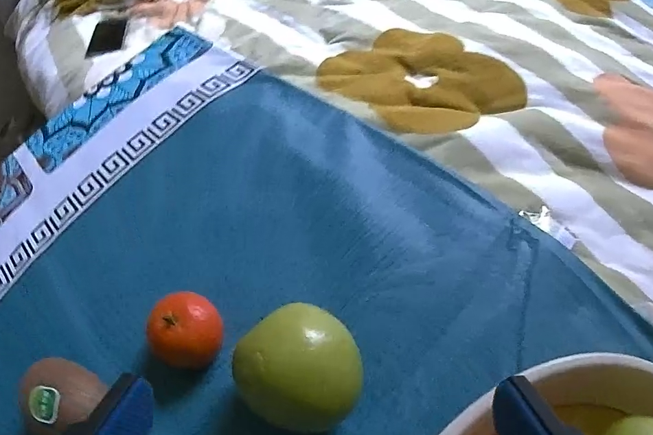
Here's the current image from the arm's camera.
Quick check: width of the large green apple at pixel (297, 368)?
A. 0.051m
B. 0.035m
A
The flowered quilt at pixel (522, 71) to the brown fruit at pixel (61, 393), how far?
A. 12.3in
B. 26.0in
B
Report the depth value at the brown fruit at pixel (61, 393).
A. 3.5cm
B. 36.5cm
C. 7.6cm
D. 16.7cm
D
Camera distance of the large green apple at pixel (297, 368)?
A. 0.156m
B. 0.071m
A
